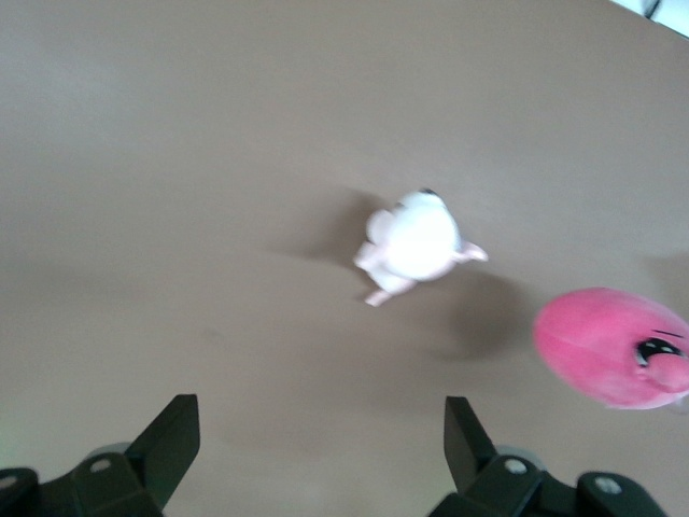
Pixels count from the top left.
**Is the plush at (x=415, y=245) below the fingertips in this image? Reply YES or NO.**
NO

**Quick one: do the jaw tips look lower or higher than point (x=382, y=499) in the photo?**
higher

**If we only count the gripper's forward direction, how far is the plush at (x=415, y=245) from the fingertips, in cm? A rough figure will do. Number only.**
34

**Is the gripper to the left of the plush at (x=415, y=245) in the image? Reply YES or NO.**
YES

